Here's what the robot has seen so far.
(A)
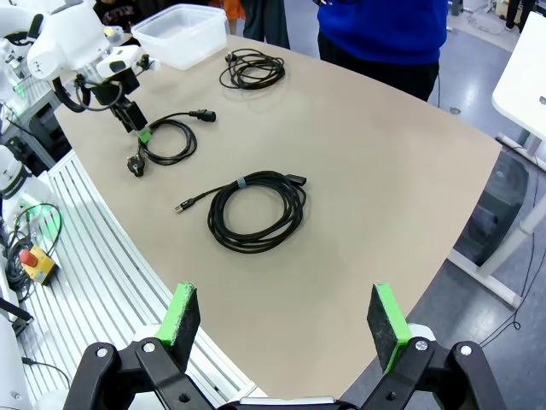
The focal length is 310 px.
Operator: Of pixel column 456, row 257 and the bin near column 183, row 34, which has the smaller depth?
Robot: Of pixel column 456, row 257 and the bin near column 183, row 34, the lower depth value goes to the bin near column 183, row 34.
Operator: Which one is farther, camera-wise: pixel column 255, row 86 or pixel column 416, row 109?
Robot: Depth comparison of pixel column 255, row 86 and pixel column 416, row 109: the farther is pixel column 255, row 86.
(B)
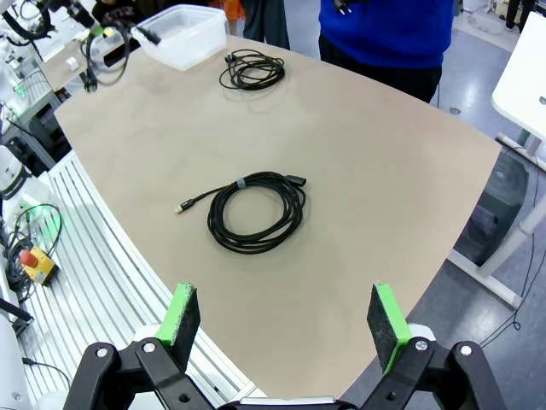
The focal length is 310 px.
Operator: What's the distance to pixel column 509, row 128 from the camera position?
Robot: The z-distance from the camera to pixel column 509, row 128 is 1616 millimetres.
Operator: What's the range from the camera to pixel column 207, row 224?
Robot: Seen from the camera, pixel column 207, row 224 lies at a depth of 480 millimetres.
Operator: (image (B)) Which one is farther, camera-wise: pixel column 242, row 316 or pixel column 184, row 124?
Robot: Ranking pixel column 242, row 316 and pixel column 184, row 124 by depth, the farther comes out as pixel column 184, row 124.
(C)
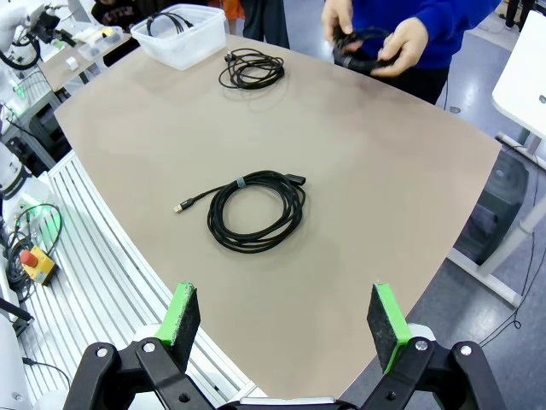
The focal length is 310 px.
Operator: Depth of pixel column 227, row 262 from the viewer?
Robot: The camera is separated from pixel column 227, row 262 by 448 millimetres.
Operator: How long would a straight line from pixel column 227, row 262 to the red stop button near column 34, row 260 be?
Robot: Between pixel column 227, row 262 and the red stop button near column 34, row 260, the distance is 569 millimetres.
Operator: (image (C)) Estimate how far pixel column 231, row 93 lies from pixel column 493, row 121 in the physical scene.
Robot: Between pixel column 493, row 121 and pixel column 231, row 93, the distance is 1887 millimetres.
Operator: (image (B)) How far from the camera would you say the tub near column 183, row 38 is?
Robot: Relative to the camera, the tub near column 183, row 38 sits at a depth of 702 millimetres.
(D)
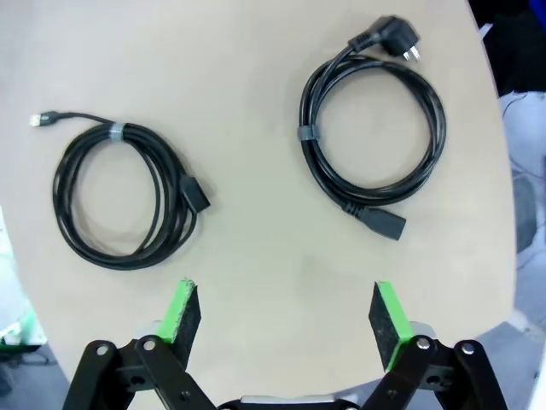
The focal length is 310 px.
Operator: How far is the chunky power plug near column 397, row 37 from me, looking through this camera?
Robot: Relative to the camera, the chunky power plug near column 397, row 37 sits at a depth of 227 millimetres.
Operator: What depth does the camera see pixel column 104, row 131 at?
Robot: The depth of pixel column 104, row 131 is 246 millimetres.
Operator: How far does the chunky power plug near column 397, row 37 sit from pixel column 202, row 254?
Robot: A straight line from pixel column 202, row 254 to the chunky power plug near column 397, row 37 would be 267 millimetres long.
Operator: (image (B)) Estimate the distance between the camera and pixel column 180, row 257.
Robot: In camera coordinates, pixel column 180, row 257 has a depth of 466 millimetres.
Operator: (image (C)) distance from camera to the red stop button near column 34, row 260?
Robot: The estimated depth of the red stop button near column 34, row 260 from the camera is 609 millimetres.
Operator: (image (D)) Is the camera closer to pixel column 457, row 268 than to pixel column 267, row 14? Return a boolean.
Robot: False
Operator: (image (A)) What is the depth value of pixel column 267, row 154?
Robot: The z-distance from the camera to pixel column 267, row 154 is 552 millimetres.
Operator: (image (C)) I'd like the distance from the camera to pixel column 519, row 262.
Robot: Pixel column 519, row 262 has a depth from the camera of 1154 millimetres.
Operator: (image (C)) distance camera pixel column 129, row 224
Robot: The distance from the camera to pixel column 129, row 224 is 521 millimetres.
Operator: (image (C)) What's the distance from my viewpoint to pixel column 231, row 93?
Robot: Measured from the camera, pixel column 231, row 93 is 679 millimetres away.
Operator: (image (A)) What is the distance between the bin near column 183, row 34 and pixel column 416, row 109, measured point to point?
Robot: Straight-line distance, the bin near column 183, row 34 to pixel column 416, row 109: 601 millimetres.
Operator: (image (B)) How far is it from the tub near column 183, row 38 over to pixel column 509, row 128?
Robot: A string stretched from the tub near column 183, row 38 to pixel column 509, row 128 would measure 2058 millimetres.
